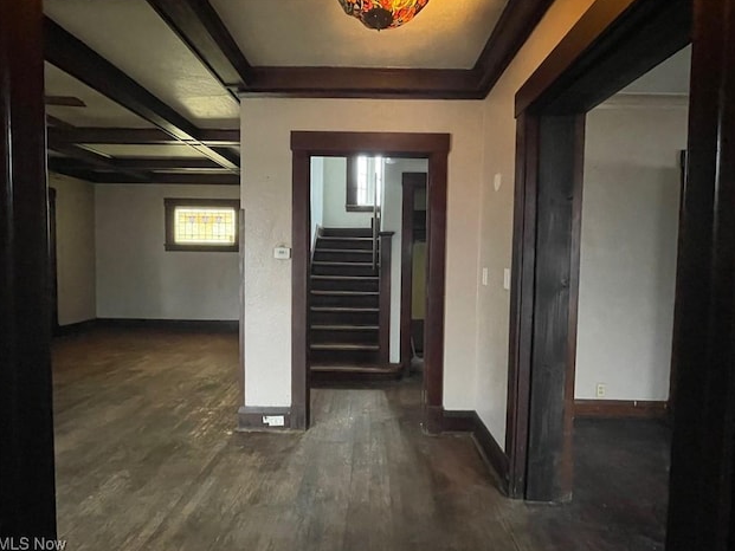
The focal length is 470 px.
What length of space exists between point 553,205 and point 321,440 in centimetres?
216

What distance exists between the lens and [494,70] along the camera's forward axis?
2858 mm

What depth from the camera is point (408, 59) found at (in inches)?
119

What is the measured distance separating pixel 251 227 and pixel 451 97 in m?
1.69

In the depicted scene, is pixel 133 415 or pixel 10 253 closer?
pixel 10 253

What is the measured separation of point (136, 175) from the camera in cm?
731

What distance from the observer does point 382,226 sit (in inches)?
200

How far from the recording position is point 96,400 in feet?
13.4

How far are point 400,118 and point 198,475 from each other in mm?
2652

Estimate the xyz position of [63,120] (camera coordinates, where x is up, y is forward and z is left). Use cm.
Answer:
(152, 460, 296)

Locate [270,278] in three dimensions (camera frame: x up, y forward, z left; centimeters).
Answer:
(-2, 340, 70)

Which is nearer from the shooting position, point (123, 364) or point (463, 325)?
point (463, 325)

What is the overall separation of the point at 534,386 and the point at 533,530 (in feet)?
2.19

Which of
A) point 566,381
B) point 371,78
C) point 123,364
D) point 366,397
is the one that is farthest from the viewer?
point 123,364

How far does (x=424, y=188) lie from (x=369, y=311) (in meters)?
1.51

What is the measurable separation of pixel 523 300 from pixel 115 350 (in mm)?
5590

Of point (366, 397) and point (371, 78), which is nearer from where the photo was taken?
point (371, 78)

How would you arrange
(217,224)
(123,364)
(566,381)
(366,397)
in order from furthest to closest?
(217,224) → (123,364) → (366,397) → (566,381)

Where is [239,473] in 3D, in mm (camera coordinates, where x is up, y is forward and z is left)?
(-1158, 2748, 746)

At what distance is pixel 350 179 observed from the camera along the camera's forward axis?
8249 mm

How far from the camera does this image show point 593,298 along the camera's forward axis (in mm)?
3759

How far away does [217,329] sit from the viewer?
7724 millimetres

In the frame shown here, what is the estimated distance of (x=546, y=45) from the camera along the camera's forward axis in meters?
2.17
